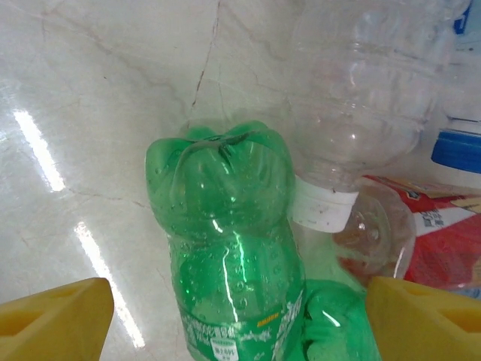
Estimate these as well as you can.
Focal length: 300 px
Prompt: If the gripper's fingertips are the origin and the axes are the camera's (x right, y down, z forward), what are the green bottle's coordinates in mm?
Response: (-6, -32, 9)

